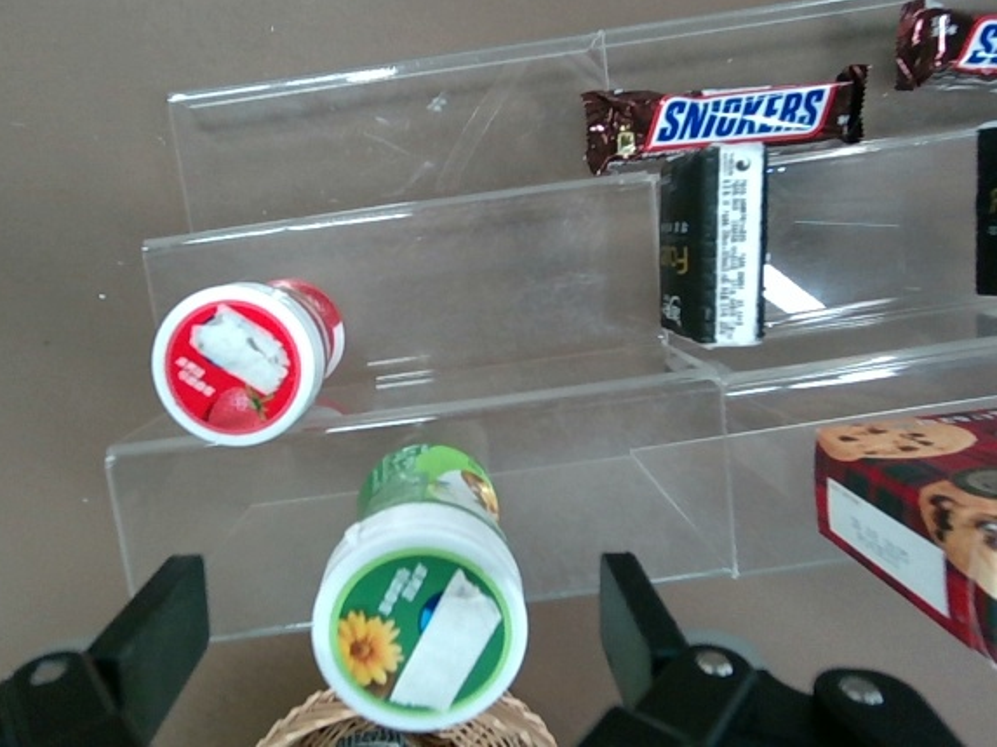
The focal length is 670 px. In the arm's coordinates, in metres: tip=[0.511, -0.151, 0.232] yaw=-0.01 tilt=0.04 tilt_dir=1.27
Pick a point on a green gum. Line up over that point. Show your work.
Green gum: at (420, 606)
Spot straight below the gripper: (409, 539)
Gap right in the image ~ 0.002 m
Gap up in the image ~ -0.016 m
Image right, in the arm's axes = (cos(yaw), sin(yaw)) = (cos(-0.01), sin(-0.01)) = (1.000, -0.010)
Image up, in the arm's axes = (-sin(yaw), cos(yaw)) = (0.010, 1.000)
Move = gap right * image right + gap up * image up = 0.002 * (1.000, -0.010) + (-0.016) * (0.010, 1.000) = (0.002, -0.016) m
Goal = tip + move = (0.511, -0.151) + (0.002, -0.016) = (0.513, -0.167) m
Distance to move = sqrt(0.002**2 + (-0.016)**2) = 0.016 m
Already lined up (within 0.02 m)? 0.016 < 0.02, so yes
